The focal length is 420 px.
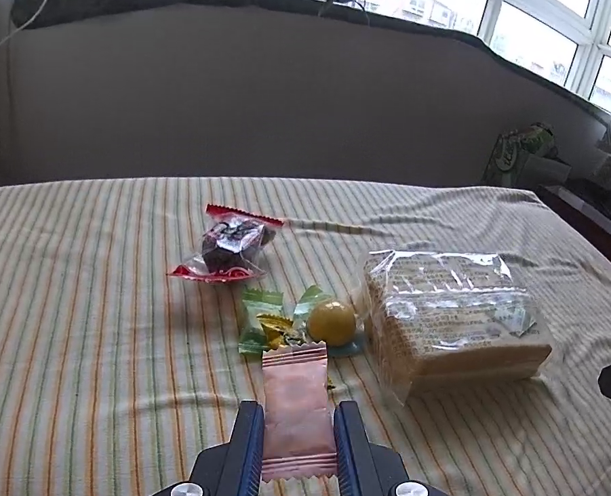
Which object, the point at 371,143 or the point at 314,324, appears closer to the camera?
the point at 314,324

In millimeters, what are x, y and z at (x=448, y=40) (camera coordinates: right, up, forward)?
(291, 437, 754)

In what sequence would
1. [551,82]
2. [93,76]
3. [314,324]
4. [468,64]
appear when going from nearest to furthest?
[314,324] → [93,76] → [468,64] → [551,82]

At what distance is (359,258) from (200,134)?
1.732ft

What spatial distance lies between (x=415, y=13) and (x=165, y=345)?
168.3 centimetres

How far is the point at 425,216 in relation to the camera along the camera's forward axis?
1.242 ft

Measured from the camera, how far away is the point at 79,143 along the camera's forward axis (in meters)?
0.658

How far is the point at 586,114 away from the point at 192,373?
123.7cm

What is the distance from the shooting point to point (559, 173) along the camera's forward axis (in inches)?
35.74

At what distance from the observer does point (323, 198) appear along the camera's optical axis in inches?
14.25

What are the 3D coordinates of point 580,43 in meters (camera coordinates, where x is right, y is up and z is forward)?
(1.402, 1.120, 1.633)

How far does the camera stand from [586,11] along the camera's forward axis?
5.021 feet

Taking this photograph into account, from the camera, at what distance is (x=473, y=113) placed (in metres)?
0.871

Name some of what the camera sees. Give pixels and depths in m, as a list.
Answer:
- green candy (258, 310): 0.225 m
- red-edged dark snack bag (232, 248): 0.227 m
- yellow packet (283, 331): 0.210 m
- wrapped bread loaf (448, 317): 0.204 m
- yellow ball-shaped sweet (331, 319): 0.213 m
- pink snack packet (297, 411): 0.108 m

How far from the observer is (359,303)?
243 millimetres

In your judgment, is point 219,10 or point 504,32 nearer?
point 219,10

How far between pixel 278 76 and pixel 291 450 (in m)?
0.707

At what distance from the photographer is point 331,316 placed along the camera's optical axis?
214 mm
